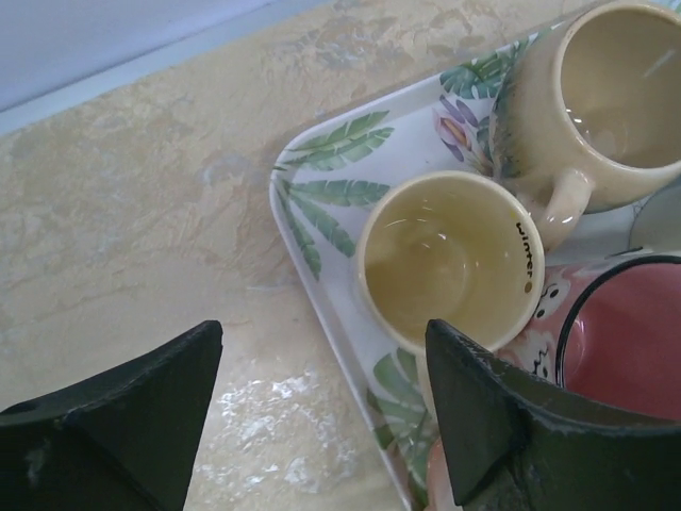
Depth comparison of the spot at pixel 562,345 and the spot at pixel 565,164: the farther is the spot at pixel 565,164.
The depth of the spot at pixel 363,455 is 0.263 meters.
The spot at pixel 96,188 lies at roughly 0.265 meters from the camera.
